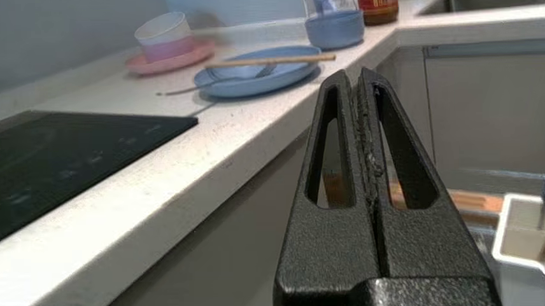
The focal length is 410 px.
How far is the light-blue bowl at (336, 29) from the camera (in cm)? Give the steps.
Real span ≈ 10.5 cm
Endpoints: (307, 34), (363, 26)
Apparent span = √((363 − 307)² + (34 − 26)²) = 57 px
Distance from the camera = focal length × real span / apparent span = 410 × 10.5 / 57 = 75.5 cm
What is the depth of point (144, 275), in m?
0.349
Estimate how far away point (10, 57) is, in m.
0.799
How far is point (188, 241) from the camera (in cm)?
39.2
